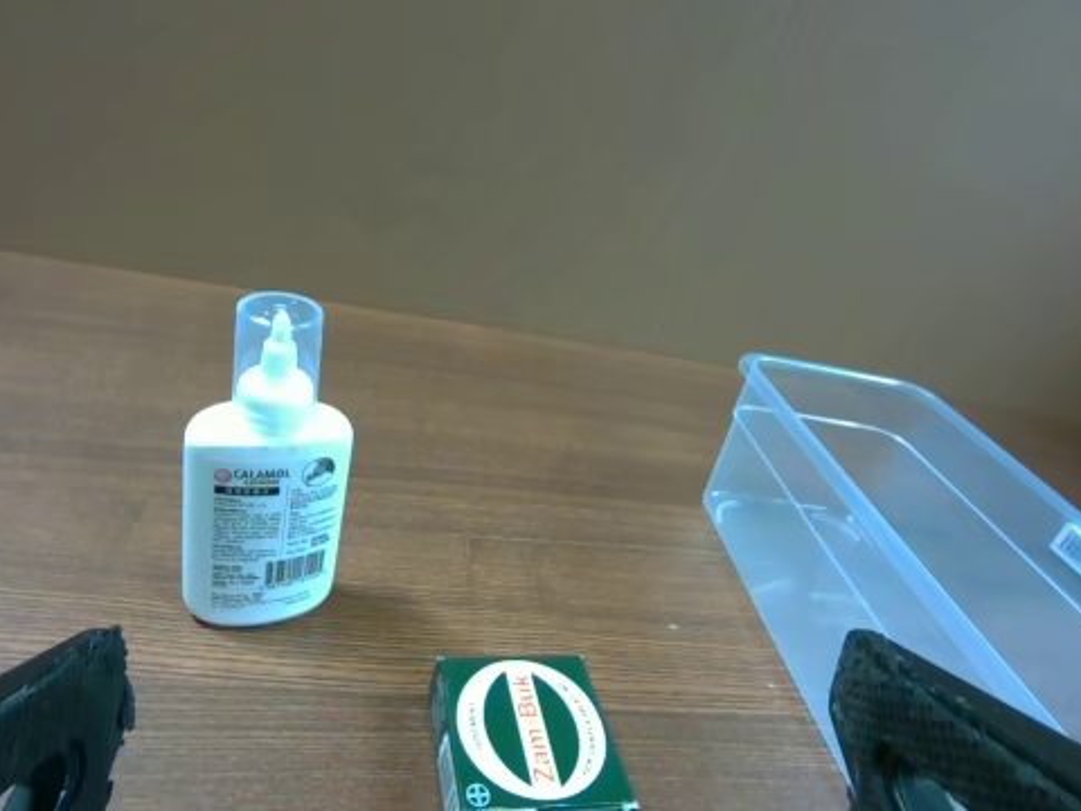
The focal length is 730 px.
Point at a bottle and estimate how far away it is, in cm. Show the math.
Position in the image: (266, 440)
Opposite edges: (183, 450), (348, 471)
Apparent size = √((348 - 183)² + (471 - 450)²) = 166 px
Real size ≈ 6.1 cm
Distance = focal length · real size / apparent size = 730 · 6.1 / 166 = 26.8 cm
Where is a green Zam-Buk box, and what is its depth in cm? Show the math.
Position in the image: (521, 733)
Opposite edges: (435, 733), (609, 733)
Apparent size = 609 - 435 = 174 px
Real size ≈ 6.4 cm
Distance = focal length · real size / apparent size = 730 · 6.4 / 174 = 26.9 cm
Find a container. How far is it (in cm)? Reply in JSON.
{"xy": [836, 521], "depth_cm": 33.5}
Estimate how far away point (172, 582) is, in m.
0.322
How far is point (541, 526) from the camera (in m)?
0.414
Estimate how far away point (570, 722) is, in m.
0.271
